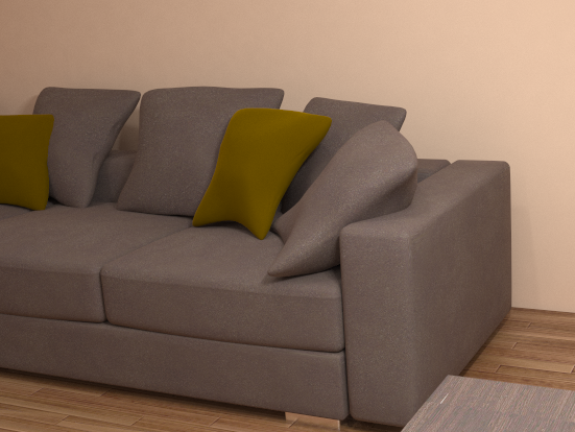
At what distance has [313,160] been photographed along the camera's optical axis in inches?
153

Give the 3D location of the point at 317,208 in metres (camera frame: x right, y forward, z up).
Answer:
(0.11, 3.20, 0.03)

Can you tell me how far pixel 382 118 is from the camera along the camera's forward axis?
3.71 metres

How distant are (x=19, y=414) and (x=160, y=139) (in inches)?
53.7

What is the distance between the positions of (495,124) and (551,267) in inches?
28.2

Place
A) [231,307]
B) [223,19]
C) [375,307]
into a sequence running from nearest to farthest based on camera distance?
[375,307] → [231,307] → [223,19]

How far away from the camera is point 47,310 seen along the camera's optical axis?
378cm

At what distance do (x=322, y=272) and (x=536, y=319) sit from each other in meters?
1.38

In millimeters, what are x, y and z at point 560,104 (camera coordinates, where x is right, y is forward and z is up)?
(1212, 4035, 494)

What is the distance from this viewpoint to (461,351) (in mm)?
3499

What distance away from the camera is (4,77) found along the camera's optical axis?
5.55 meters

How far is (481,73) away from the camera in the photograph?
13.7ft

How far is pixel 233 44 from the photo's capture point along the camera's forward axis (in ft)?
15.6

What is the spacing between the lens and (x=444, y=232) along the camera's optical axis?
3.24m

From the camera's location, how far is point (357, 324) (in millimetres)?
3116

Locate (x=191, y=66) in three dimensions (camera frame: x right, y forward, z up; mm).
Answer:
(-499, 4917, 783)

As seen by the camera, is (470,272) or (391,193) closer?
(391,193)

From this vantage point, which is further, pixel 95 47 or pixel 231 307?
pixel 95 47

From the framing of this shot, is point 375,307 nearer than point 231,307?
Yes

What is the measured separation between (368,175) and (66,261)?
1327 millimetres

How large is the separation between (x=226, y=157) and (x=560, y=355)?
5.30 ft

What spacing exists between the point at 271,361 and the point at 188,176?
1.17m

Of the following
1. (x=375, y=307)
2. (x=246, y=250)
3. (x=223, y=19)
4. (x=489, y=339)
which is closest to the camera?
(x=375, y=307)
